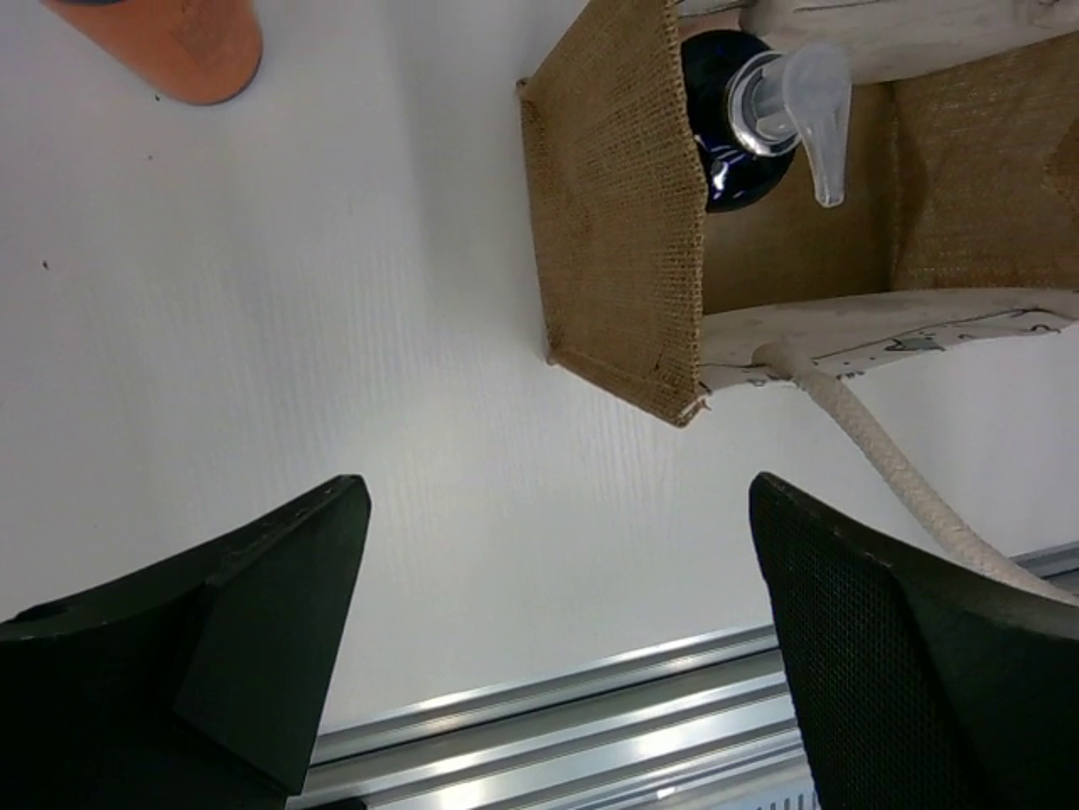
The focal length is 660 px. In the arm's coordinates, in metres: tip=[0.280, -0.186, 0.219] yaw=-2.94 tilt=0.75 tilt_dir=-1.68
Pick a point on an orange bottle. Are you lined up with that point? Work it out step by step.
Orange bottle: pixel (196, 49)
Spot straight below the gripper: (450, 380)
Offset right in the image ≈ -0.091 m
Offset up in the image ≈ 0.127 m
Image right, in the arm's axes = (cos(yaw), sin(yaw)) = (cos(-2.94), sin(-2.94)) = (-0.980, -0.200)
Image up, in the arm's axes = (-sin(yaw), cos(yaw)) = (0.200, -0.980)
Move = offset right · image right + offset up · image up = -0.091 · (-0.980, -0.200) + 0.127 · (0.200, -0.980) = (0.115, -0.106) m
Goal = tip + move = (0.280, -0.186) + (0.115, -0.106) = (0.395, -0.292) m
Distance to move = √(0.115² + (-0.106)²) = 0.156 m
Lined up (within 0.02 m)? 0.156 ≥ 0.02, so no
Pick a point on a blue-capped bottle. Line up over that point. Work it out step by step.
Blue-capped bottle: pixel (759, 102)
Spot straight below the gripper: (450, 380)
Offset right in the image ≈ 0.068 m
Offset up in the image ≈ 0.096 m
Image right, in the arm's axes = (cos(yaw), sin(yaw)) = (cos(-2.94), sin(-2.94)) = (-0.980, -0.200)
Image up, in the arm's axes = (-sin(yaw), cos(yaw)) = (0.200, -0.980)
Move = offset right · image right + offset up · image up = 0.068 · (-0.980, -0.200) + 0.096 · (0.200, -0.980) = (-0.047, -0.108) m
Goal = tip + move = (0.280, -0.186) + (-0.047, -0.108) = (0.233, -0.294) m
Distance to move = √((-0.047)² + (-0.108)²) = 0.118 m
Lined up before the move (within 0.02 m)? 0.118 ≥ 0.02, so no
